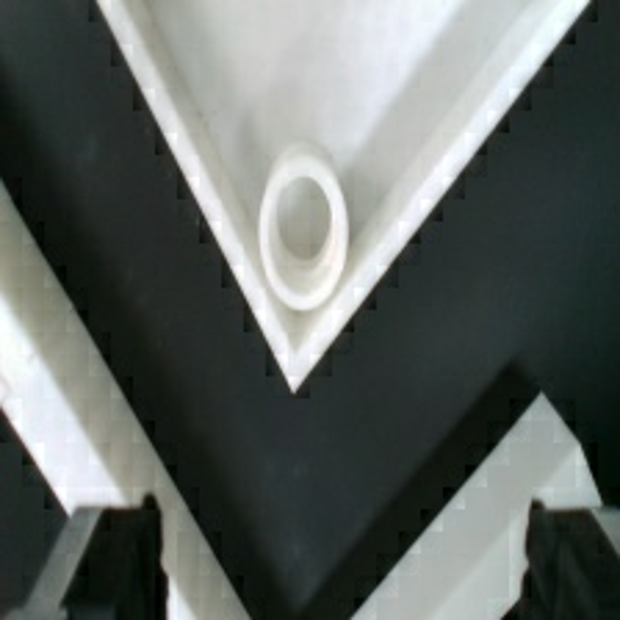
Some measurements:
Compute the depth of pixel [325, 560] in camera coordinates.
About 21.3 cm.
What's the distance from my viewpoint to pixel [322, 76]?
About 17.5 cm.
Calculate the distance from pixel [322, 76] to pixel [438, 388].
About 9.4 cm.
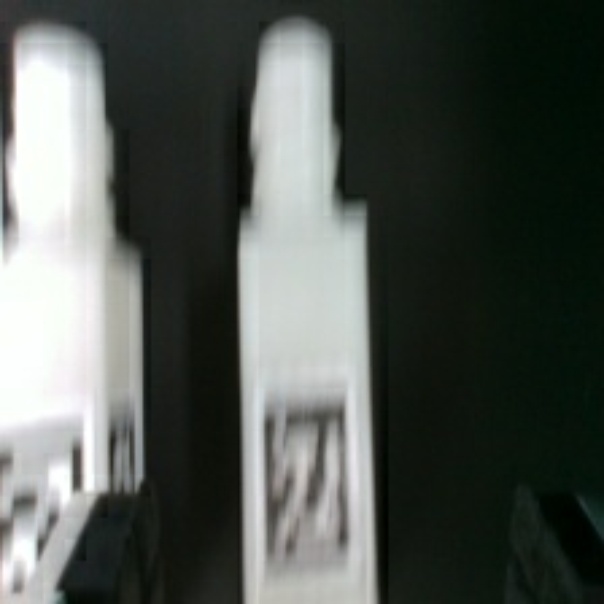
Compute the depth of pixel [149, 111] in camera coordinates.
About 12.5 cm.
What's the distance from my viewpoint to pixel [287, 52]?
About 10.6 cm.
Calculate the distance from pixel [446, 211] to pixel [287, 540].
About 7.8 cm.
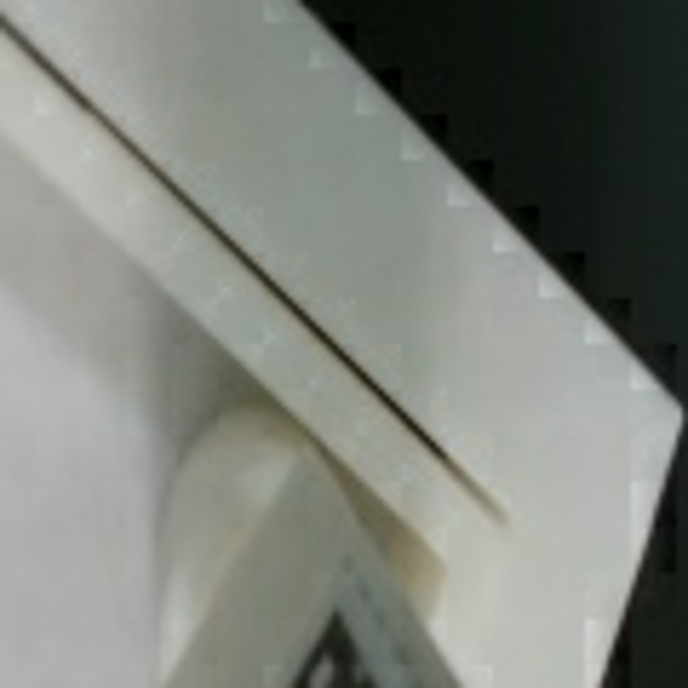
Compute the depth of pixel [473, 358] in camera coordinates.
About 13.0 cm.
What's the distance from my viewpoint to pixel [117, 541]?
About 14.6 cm.
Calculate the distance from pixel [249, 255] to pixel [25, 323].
About 4.2 cm.
